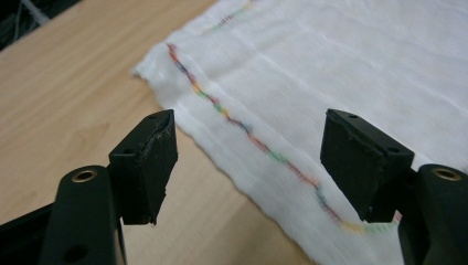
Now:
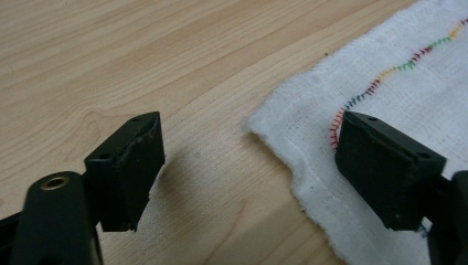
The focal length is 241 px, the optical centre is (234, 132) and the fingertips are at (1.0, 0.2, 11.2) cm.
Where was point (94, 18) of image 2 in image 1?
[67, 74]
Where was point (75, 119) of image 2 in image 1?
[69, 138]
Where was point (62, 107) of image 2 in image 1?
[58, 133]
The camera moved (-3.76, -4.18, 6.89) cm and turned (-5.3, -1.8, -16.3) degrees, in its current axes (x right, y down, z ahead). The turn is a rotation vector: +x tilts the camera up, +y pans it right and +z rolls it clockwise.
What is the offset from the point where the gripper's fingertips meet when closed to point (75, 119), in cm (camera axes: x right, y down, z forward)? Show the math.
Same point in image 1: (69, 138)
Lens distortion: small
Without the rotation = (69, 138) rotated by (5.3, 1.8, 16.3) degrees = (86, 71)
Shift in y = 71 - 119 = -48 px
Pixels from centre = 71 - 132 = -61 px
Depth = (focal length * move down - pixels from centre * move ahead) / shift = (241 * (-4.18) - (-61) * 6.89) / (-48) = (-1007.38 - (-420.29)) / (-48) = -587.09 / (-48) = 12.2 cm
Right of the camera = (x - centre x) * depth / focal length = (75 - 234) * 12.2 / 241 = -8.0 cm
Down from the camera = (y - centre y) * depth / focal length = (119 - 132) * 12.2 / 241 = -0.7 cm
Offset = (right, down, depth) - fingertips = (-8.0, -0.7, 12.2) - (1.0, 0.2, 11.2) = (-9.0, -0.9, 1.0) cm
Between the fingers? no
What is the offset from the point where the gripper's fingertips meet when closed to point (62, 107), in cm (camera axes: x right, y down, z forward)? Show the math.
Same point in image 1: (58, 133)
Lens distortion: small
Without the rotation = (58, 133) rotated by (5.3, 1.8, 16.3) degrees = (77, 63)
Shift in y = 63 - 107 = -44 px
Pixels from centre = 63 - 132 = -69 px
Depth = (focal length * move down - pixels from centre * move ahead) / shift = (241 * (-4.18) - (-69) * 6.89) / (-44) = (-1007.38 - (-475.41)) / (-44) = -531.97 / (-44) = 12.1 cm
Right of the camera = (x - centre x) * depth / focal length = (62 - 234) * 12.1 / 241 = -8.6 cm
Down from the camera = (y - centre y) * depth / focal length = (107 - 132) * 12.1 / 241 = -1.3 cm
Offset = (right, down, depth) - fingertips = (-8.6, -1.3, 12.1) - (1.0, 0.2, 11.2) = (-9.6, -1.5, 0.9) cm
Between the fingers? no
